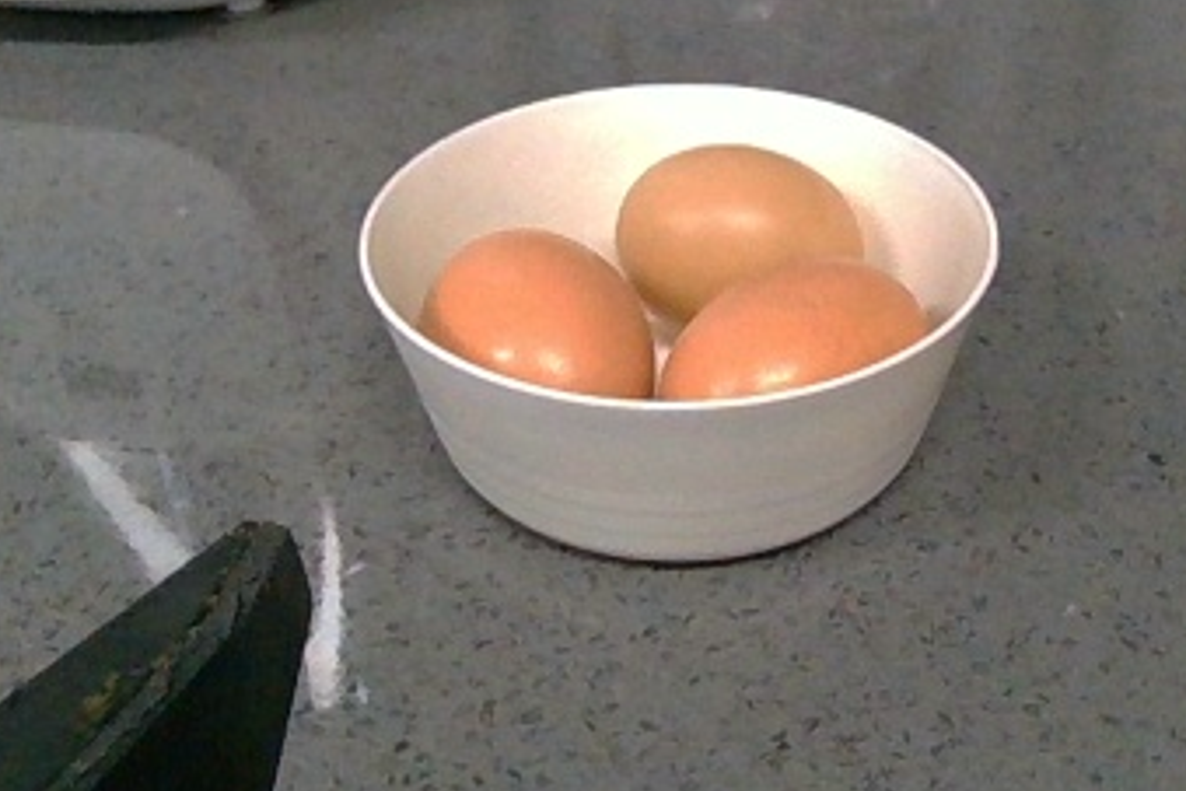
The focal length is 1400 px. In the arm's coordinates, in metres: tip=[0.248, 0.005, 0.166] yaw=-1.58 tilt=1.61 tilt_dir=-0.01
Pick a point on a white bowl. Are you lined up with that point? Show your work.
White bowl: pixel (634, 481)
Where the gripper would land, going straight down: below the picture
Offset right in the picture: about -0.027 m
Offset up in the picture: about 0.106 m
Picture right, in the arm's axes = (cos(yaw), sin(yaw)) = (cos(-1.58), sin(-1.58)) = (-0.009, -1.000)
Picture up, in the arm's axes = (-sin(yaw), cos(yaw)) = (1.000, -0.009)
Move = offset right * picture right + offset up * picture up = -0.027 * (-0.009, -1.000) + 0.106 * (1.000, -0.009) = (0.106, 0.026) m
Goal = tip + move = (0.248, 0.005) + (0.106, 0.026) = (0.354, 0.031) m
Length of the move = sqrt(0.106^2 + 0.026^2) = 0.109 m
Lined up (within 0.02 m)? 0.109 >= 0.02, so no
